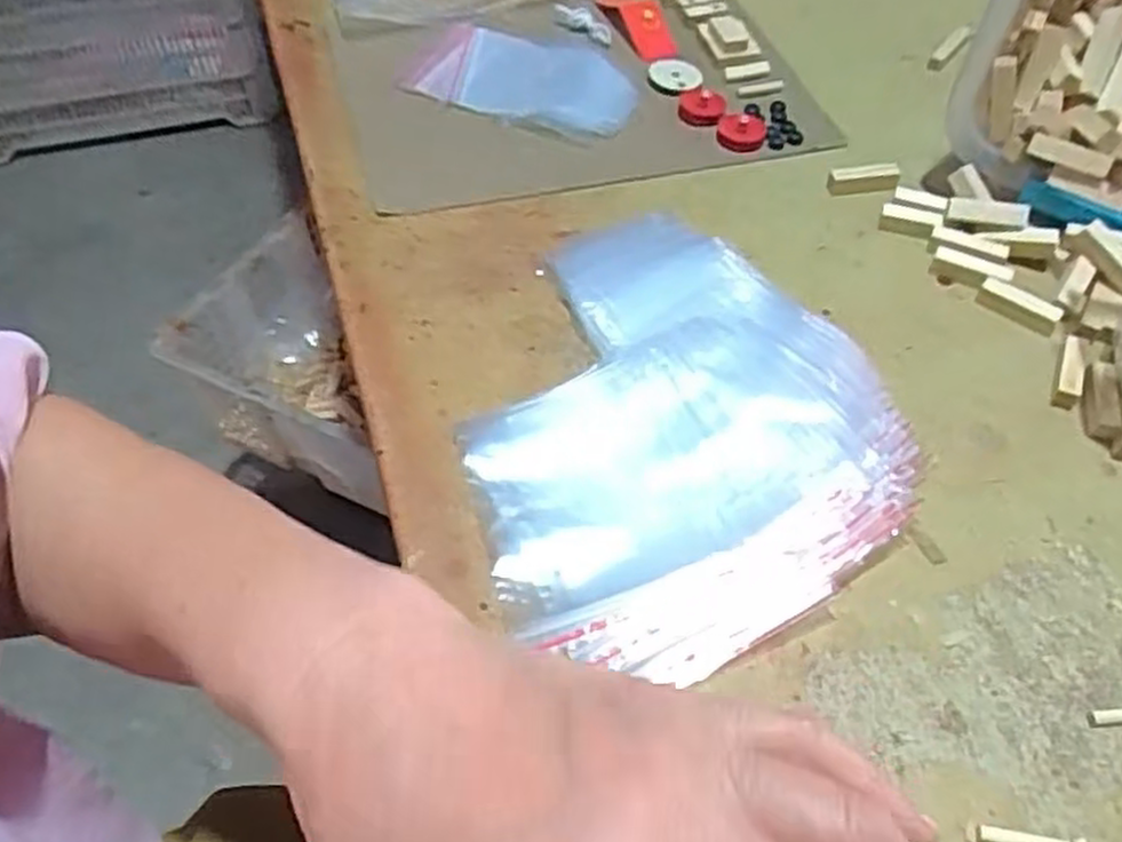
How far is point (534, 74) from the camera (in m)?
0.532
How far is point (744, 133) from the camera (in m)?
0.514
